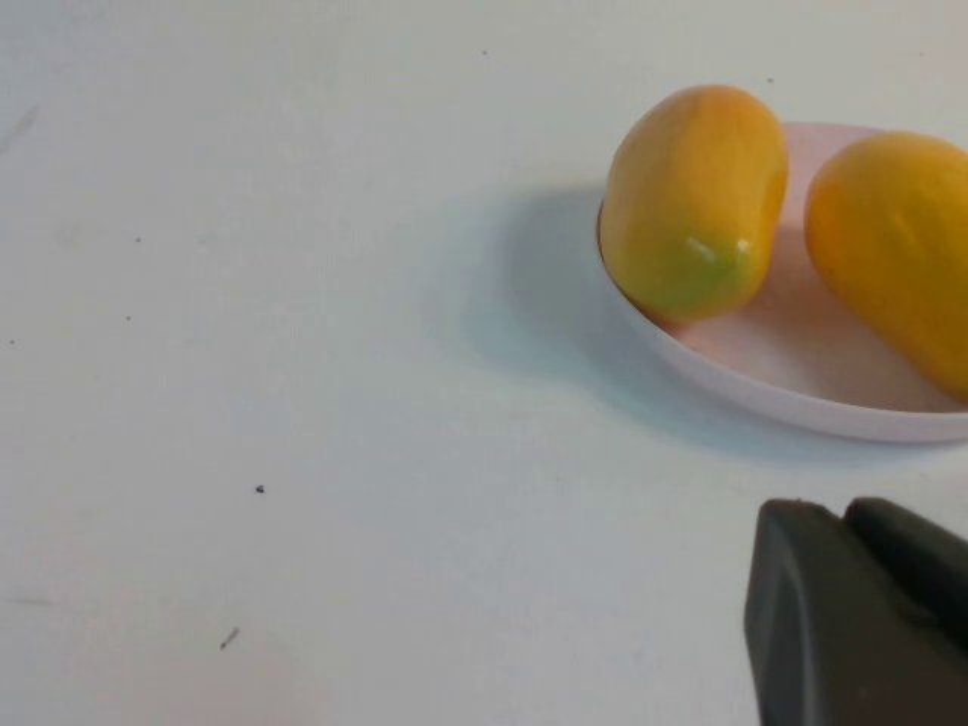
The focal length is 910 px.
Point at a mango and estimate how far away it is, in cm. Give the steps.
Pixel: (698, 174)
Endpoints: (608, 183), (776, 222)
Apparent span = sqrt((776 - 608)^2 + (222 - 183)^2) = 172 px
Real span: about 5.8 cm
Distance = focal length * real span / apparent span = 910 * 5.8 / 172 = 30.7 cm
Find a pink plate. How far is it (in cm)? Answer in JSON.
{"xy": [791, 359], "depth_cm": 31.8}
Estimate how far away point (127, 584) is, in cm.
26.0
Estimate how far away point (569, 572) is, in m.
0.26
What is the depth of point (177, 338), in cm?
34.0
